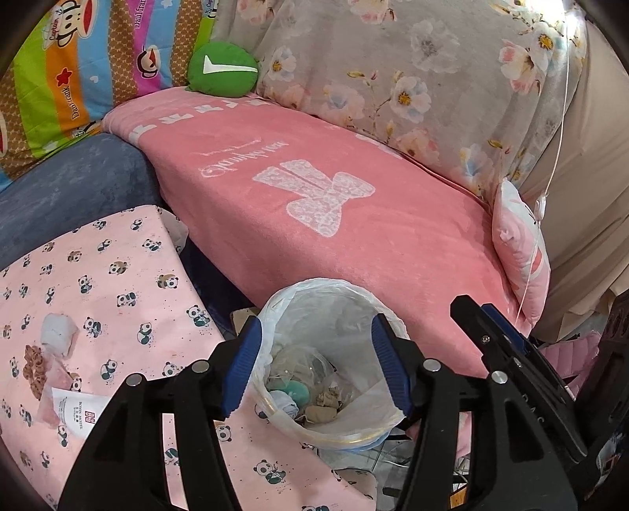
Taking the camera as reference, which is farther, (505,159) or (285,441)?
(505,159)

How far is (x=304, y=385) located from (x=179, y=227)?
1.558 feet

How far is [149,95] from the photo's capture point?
67.3cm

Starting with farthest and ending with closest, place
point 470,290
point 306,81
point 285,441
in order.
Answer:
point 306,81 > point 470,290 > point 285,441

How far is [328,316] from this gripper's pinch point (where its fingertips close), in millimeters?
319

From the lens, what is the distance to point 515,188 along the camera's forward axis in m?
0.622

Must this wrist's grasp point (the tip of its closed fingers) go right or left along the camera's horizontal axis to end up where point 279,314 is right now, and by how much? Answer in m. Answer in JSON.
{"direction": "left", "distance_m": 0.049}

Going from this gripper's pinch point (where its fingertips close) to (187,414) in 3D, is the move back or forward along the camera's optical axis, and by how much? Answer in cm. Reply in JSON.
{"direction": "back", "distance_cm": 7.5}

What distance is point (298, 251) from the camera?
41.4 centimetres

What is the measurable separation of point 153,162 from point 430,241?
752mm

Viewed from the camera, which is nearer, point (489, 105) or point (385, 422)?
point (385, 422)

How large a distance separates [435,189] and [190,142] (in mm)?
771

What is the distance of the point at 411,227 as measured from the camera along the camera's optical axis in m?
0.533

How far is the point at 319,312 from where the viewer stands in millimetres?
430

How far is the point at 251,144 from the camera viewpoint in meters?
0.595

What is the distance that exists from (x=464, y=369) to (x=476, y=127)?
776 millimetres

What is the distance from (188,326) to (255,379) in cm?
11.8

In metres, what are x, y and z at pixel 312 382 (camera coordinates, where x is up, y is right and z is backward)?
(-0.264, -0.005, -0.453)

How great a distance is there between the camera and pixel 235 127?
64.8 cm

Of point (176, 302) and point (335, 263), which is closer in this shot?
point (176, 302)

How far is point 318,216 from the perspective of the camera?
0.454 meters

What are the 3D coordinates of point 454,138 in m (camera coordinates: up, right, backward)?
(0.424, 0.504, -0.696)

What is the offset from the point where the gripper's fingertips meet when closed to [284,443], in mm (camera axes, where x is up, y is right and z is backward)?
(-189, -36, -92)

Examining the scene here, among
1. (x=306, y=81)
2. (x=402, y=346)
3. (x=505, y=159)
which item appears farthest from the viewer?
(x=306, y=81)

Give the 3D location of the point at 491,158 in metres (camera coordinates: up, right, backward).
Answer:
(0.357, 0.649, -0.667)

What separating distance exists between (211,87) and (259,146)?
624 millimetres

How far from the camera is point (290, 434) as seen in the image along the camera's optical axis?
22.3 cm
